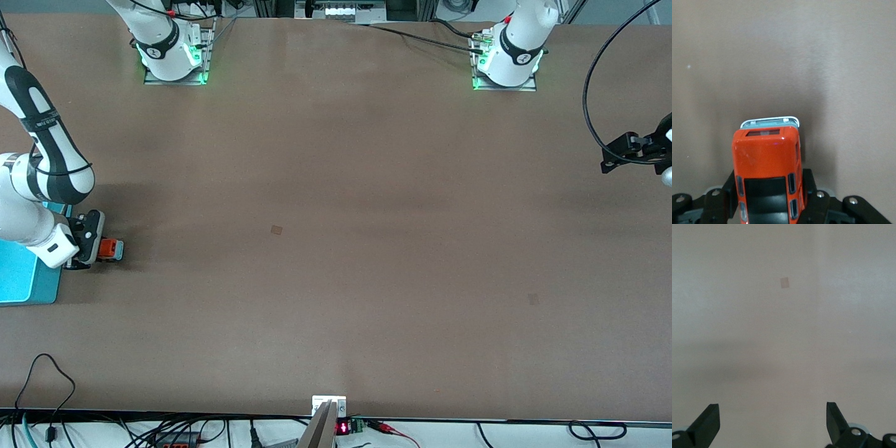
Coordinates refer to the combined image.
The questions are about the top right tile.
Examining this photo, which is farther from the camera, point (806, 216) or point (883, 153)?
point (883, 153)

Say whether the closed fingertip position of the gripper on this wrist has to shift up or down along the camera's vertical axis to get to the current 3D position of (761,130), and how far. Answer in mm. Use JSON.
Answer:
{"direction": "up", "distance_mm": 48}

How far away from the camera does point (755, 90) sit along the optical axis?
6.49 inches

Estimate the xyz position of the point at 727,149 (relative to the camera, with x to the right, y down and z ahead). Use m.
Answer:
(-0.054, 0.035, 0.173)

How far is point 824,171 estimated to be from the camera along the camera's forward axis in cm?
17.0

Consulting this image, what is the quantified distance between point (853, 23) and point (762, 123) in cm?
11.5

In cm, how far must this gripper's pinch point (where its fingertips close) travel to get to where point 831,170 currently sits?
5.4

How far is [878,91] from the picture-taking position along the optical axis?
15.9cm

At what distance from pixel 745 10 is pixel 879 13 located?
0.375 ft

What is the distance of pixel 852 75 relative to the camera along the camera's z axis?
15.9cm

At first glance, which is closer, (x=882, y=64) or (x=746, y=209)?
(x=746, y=209)

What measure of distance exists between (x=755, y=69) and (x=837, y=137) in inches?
3.83

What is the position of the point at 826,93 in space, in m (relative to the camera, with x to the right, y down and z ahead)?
(0.039, -0.017, 0.162)

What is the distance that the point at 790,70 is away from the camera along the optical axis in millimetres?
161

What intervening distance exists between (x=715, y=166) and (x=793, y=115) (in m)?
0.09

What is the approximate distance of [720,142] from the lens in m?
0.17

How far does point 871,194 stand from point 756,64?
0.16 metres

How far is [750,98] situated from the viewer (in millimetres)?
166

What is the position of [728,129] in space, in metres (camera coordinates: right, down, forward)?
(-0.052, 0.017, 0.170)

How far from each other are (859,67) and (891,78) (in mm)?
29

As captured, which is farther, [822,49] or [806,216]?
[822,49]

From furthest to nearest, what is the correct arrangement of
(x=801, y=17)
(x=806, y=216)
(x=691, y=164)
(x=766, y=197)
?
(x=691, y=164) > (x=801, y=17) > (x=766, y=197) > (x=806, y=216)

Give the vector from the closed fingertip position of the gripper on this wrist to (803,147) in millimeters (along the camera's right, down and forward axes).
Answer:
(27, -27, 5)

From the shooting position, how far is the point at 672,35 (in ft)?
0.54

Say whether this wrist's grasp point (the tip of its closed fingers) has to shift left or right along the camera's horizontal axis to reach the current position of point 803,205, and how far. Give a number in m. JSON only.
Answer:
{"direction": "right", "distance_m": 0.023}

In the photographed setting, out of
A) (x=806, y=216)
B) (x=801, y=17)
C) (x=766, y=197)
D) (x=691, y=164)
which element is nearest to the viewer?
(x=806, y=216)

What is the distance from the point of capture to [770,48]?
160 mm
